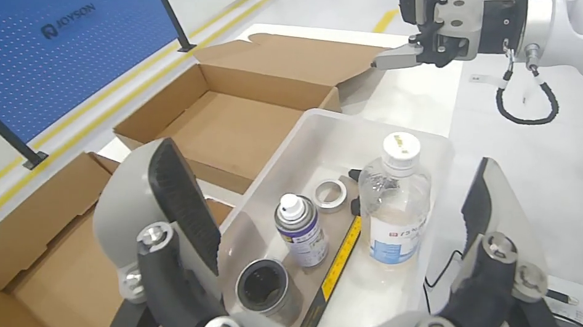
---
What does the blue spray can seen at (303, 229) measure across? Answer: 4 cm
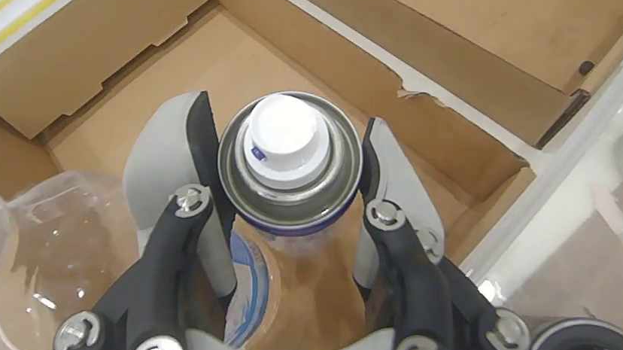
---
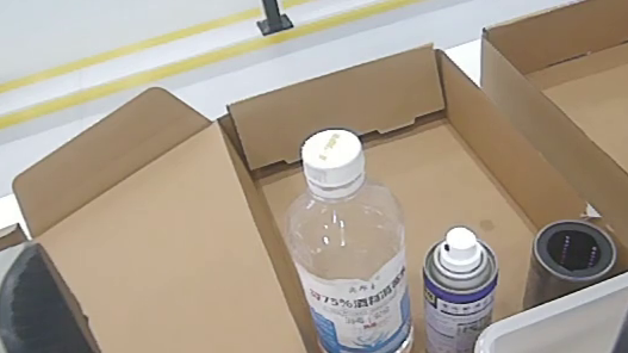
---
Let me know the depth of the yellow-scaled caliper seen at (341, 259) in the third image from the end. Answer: 34 cm
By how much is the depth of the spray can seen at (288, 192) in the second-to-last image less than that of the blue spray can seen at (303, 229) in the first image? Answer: 18 cm
